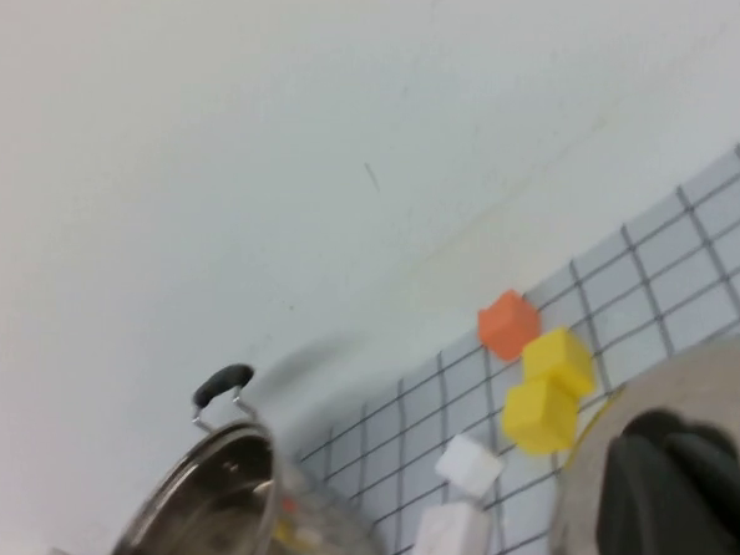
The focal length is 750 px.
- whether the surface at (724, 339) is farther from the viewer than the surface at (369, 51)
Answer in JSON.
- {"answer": false}
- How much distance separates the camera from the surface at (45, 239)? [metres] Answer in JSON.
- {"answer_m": 0.632}
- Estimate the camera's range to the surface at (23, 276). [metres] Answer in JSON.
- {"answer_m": 0.659}
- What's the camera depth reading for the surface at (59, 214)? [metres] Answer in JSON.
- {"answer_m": 0.615}
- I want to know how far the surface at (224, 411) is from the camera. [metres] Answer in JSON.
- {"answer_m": 0.674}
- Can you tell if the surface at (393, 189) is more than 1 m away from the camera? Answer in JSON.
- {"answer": false}
